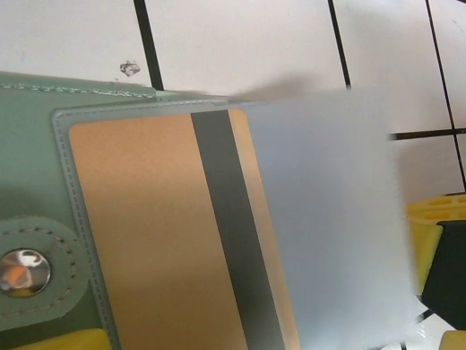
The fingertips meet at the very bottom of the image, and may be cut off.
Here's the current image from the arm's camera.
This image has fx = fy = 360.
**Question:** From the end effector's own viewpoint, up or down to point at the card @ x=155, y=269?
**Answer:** Up.

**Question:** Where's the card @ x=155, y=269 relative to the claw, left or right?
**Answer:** Left.

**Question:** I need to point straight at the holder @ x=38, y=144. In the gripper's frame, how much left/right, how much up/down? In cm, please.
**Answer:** Left 6.6 centimetres, up 4.7 centimetres.

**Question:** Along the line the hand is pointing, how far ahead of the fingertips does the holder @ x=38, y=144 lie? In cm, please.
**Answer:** 2.7 centimetres.

